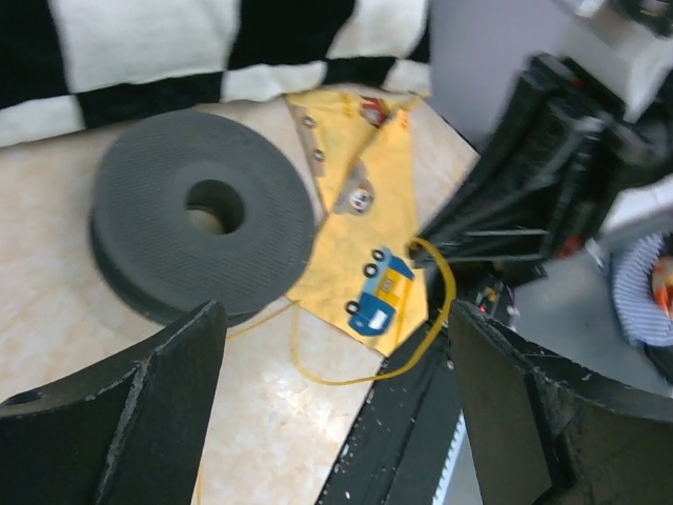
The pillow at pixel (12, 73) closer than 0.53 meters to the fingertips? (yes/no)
Yes

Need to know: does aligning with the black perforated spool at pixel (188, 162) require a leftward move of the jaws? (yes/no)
Yes

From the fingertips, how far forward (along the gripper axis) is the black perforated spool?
About 0.245 meters

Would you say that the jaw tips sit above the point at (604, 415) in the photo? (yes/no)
Yes

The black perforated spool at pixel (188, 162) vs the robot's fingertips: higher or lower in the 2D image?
Higher

